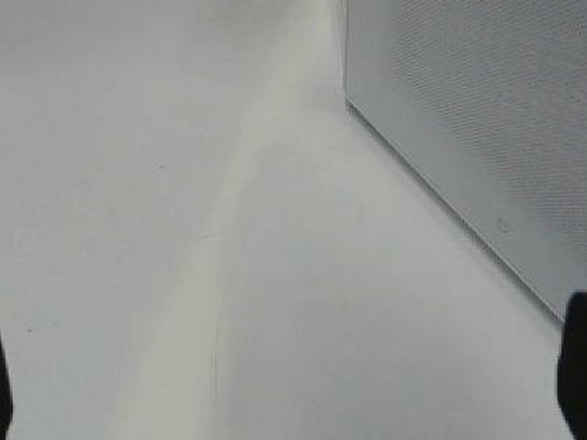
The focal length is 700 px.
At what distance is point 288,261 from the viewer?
0.453 m

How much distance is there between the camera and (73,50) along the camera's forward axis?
60.8 centimetres

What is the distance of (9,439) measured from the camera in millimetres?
382

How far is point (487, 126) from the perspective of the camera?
0.396 metres

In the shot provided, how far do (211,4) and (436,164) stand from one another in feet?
0.976

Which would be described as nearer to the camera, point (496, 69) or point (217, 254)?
point (496, 69)

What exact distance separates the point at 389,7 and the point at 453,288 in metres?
0.178

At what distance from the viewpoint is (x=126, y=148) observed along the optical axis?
1.728 feet

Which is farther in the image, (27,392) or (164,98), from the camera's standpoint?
(164,98)

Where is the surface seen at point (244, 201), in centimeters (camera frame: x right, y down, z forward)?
(-3.4, -1.3, 48.8)

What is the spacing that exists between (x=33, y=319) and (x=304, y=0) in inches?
14.89

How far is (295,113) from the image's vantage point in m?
0.546

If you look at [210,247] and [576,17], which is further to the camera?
[210,247]

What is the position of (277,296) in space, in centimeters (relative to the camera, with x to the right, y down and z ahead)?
(-1.0, 4.8, 43.5)

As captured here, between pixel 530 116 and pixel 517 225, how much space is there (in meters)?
0.077

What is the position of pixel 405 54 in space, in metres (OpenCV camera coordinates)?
(0.070, -0.104, 0.440)

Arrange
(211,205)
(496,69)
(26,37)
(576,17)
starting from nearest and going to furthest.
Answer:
(576,17) → (496,69) → (211,205) → (26,37)

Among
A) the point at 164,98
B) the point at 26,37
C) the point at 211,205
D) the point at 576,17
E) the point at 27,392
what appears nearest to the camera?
the point at 576,17

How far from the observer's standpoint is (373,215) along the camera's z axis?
0.476 metres

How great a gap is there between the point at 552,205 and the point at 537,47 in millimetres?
86

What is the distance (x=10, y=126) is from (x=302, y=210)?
0.246 metres

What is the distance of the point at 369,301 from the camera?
0.432 metres

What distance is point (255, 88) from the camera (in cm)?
56.6
